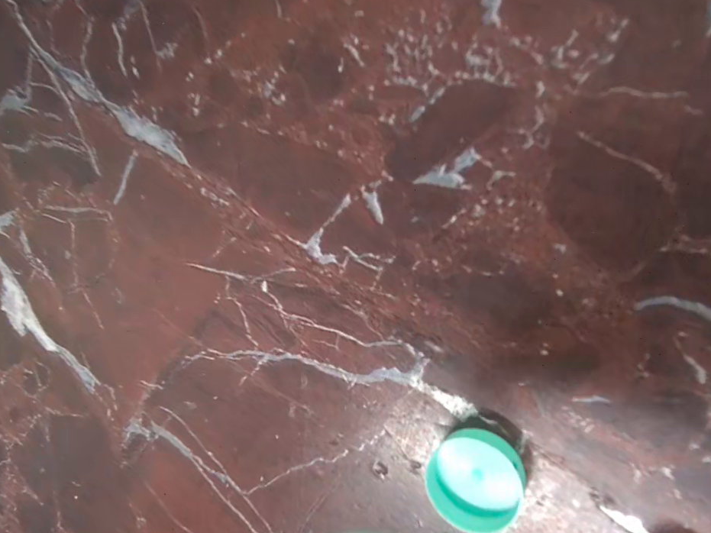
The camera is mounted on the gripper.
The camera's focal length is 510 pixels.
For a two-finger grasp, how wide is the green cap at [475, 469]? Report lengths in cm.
2.6 centimetres

